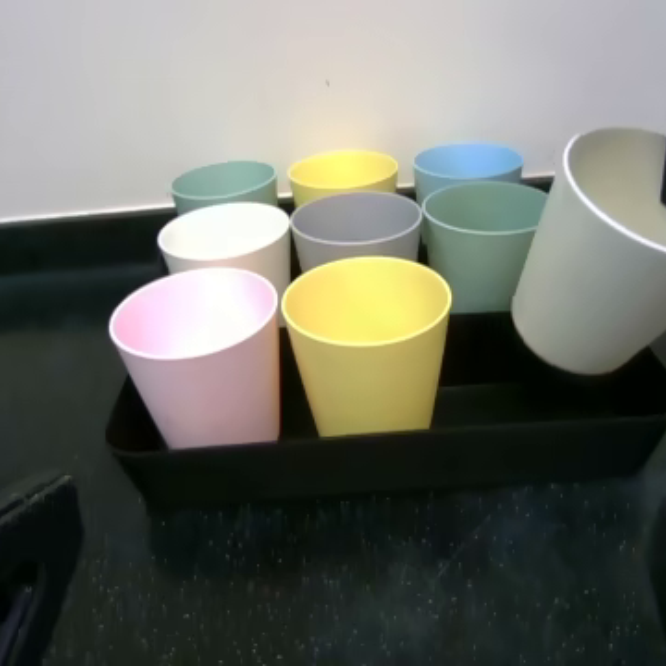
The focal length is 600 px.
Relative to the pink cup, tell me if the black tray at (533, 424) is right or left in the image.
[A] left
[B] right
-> [B] right
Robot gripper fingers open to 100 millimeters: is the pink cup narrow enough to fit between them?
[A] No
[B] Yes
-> [B] Yes
